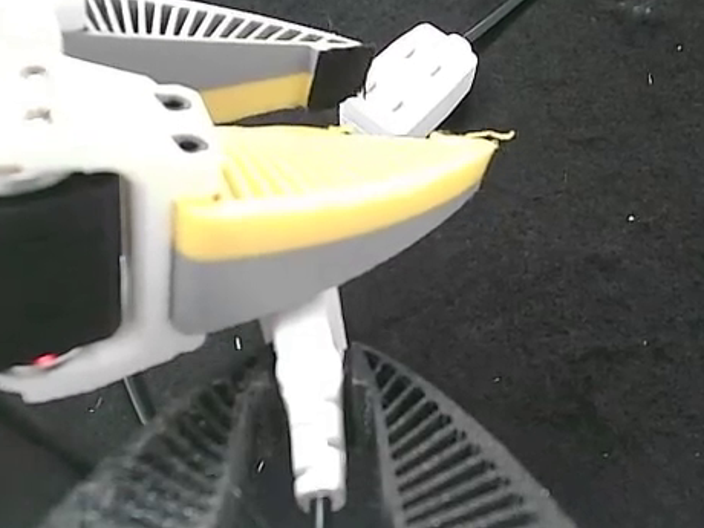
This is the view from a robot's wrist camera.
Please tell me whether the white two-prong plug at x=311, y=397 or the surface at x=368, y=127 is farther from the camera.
the surface at x=368, y=127
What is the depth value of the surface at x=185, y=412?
104 mm
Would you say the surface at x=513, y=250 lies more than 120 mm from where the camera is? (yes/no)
yes
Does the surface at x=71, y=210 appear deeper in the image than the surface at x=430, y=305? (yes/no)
no
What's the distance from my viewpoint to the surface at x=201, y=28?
129 mm
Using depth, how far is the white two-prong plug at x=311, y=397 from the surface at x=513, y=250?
141 mm
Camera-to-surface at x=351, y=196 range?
94 mm
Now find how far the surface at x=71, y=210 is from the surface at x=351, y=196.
35 mm
